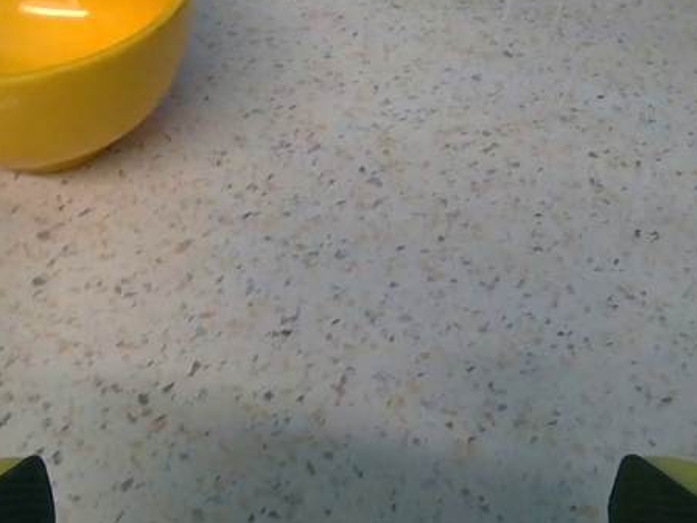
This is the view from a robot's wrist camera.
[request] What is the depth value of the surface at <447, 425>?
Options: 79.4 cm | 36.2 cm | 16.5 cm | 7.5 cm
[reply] 16.5 cm
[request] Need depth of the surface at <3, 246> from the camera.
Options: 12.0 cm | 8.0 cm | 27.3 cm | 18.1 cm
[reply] 18.1 cm
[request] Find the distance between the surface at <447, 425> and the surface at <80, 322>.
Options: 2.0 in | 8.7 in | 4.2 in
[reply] 4.2 in
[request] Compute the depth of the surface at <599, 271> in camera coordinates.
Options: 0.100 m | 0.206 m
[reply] 0.206 m
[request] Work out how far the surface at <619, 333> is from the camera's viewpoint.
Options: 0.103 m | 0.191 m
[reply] 0.191 m
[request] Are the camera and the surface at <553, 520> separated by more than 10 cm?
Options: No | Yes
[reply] Yes
